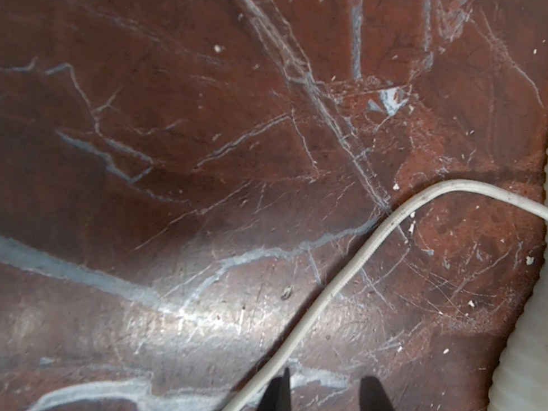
Out of the spot at pixel (109, 294) and the spot at pixel (399, 362), which is closer in?
the spot at pixel (109, 294)
Say the depth of the spot at pixel (78, 257). Roughly is fine. Spell it out.
one hundred twenty-one millimetres
How far back from the lens is the spot at pixel (336, 37)? Roughly is fine. Spell it out.
one hundred twenty-five millimetres
What is the distance between the camera and the spot at pixel (94, 19)? Roughly is fine. Spell it out.
one hundred five millimetres
dist the spot at pixel (92, 310) to the spot at pixel (78, 257)? Roughly is fine. Spell it out.
seventeen millimetres
260 millimetres — is the spot at pixel (92, 310) closer than that to the camera?
yes
